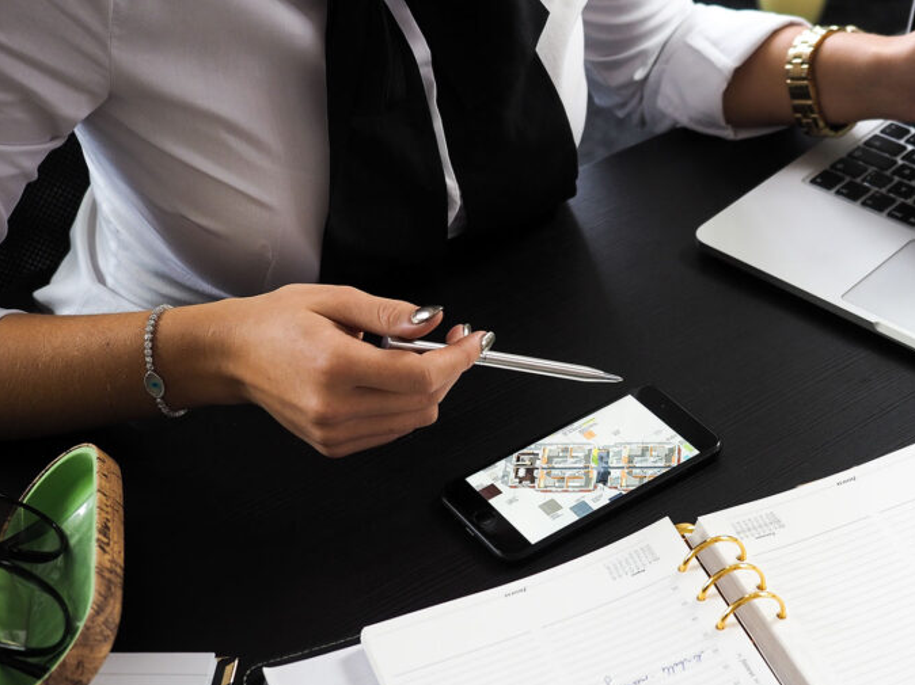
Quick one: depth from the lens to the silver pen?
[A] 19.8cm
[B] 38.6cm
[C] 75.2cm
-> C
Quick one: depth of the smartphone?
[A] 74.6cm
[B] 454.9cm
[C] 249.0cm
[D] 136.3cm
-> A
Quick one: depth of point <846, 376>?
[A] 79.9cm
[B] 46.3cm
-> A
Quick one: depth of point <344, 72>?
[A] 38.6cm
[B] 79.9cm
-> B
